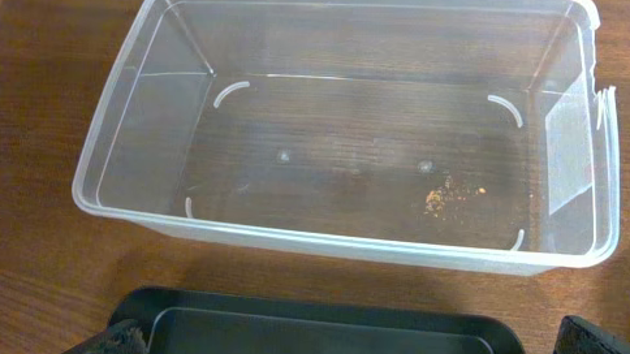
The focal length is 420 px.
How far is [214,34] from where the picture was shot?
37.1 centimetres

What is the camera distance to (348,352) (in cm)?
29.2

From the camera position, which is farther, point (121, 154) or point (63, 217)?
point (63, 217)

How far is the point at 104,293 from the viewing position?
349mm

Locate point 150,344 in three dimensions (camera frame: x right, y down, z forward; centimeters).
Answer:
(-12.2, 12.5, 32.2)

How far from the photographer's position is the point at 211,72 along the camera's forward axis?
410 mm

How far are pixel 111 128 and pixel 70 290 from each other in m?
0.148

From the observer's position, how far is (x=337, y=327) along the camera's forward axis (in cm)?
30.0

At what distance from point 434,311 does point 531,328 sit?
0.222ft

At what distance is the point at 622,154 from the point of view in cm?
31.3

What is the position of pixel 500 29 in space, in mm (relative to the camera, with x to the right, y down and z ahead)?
(136, -108, 300)

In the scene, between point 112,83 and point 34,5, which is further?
point 34,5

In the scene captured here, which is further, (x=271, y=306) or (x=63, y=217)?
(x=63, y=217)

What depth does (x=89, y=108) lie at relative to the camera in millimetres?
431

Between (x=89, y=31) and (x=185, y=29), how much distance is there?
0.584 ft

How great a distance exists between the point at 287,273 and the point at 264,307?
0.030m

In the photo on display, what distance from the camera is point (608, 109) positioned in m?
0.226
